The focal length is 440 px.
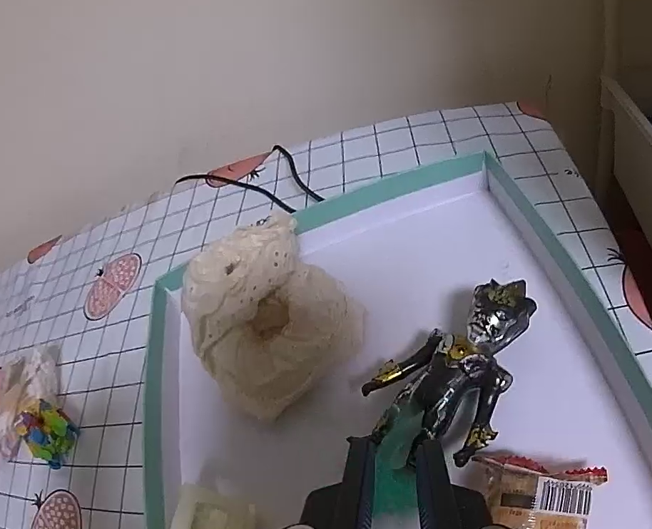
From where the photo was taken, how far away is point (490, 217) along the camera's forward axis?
0.821 feet

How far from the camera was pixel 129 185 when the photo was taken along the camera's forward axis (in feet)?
1.56

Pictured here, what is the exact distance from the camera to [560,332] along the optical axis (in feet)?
0.61

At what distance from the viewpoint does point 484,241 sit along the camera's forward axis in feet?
0.79

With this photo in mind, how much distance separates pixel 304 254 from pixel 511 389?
0.15m

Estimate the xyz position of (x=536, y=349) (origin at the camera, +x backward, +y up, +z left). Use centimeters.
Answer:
(-18.7, -3.8, -9.9)

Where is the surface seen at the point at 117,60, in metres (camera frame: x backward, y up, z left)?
(-0.366, 0.207, 0.210)

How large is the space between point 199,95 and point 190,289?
24.7 centimetres

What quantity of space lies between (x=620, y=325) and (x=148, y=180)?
0.47 metres

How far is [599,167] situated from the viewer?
39.3 centimetres

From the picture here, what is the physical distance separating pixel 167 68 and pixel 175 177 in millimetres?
132

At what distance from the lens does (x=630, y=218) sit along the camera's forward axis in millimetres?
383

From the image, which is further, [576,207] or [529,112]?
[529,112]

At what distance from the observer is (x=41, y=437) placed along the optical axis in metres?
0.22

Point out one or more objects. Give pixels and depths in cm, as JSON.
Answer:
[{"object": "cream foam insert", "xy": [211, 523], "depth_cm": 16.0}, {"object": "wrapped snack bar", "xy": [546, 509], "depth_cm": 11.9}]

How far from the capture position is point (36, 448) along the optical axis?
231mm

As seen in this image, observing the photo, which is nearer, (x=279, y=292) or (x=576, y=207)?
(x=279, y=292)

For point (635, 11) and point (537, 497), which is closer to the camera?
point (537, 497)
